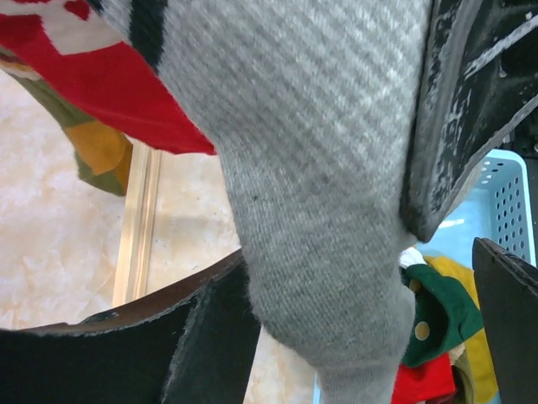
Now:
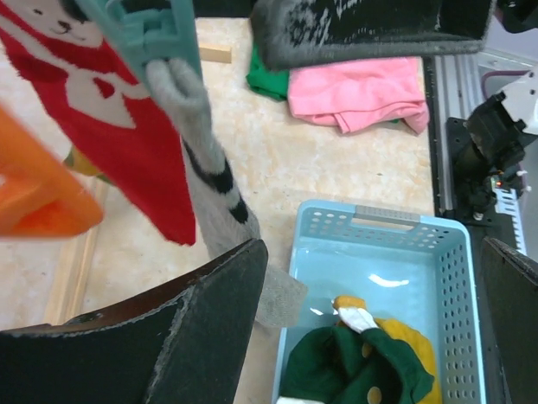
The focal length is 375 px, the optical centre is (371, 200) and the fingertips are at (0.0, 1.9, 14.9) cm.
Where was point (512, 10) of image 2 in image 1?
out of view
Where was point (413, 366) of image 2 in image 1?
[461, 302]
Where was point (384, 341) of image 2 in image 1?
[432, 277]
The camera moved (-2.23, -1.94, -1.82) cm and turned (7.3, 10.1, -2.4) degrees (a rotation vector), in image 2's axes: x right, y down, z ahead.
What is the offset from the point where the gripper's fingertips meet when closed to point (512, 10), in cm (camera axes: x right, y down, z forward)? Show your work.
In image 1: out of view, so can't triangulate
Estimated depth: about 22.4 cm
Right of the camera: about 8.5 cm
Down from the camera: about -11.5 cm
From the fingertips = (right, down, depth) - fingertips = (8.5, -11.5, 22.4) - (0.0, 1.9, 14.9) = (8.5, -13.4, 7.5) cm
If I closed now, would that point be between the fingertips? no
